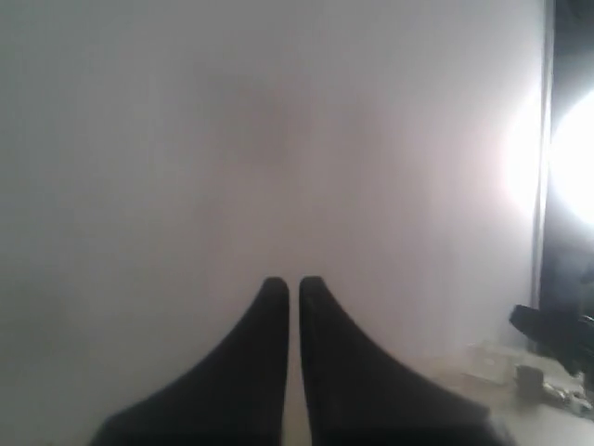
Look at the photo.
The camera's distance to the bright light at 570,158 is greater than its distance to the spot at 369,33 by 79 cm.
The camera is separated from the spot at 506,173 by 158 cm.
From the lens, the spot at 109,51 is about 65 cm away.
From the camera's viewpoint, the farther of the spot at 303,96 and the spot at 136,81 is the spot at 303,96.
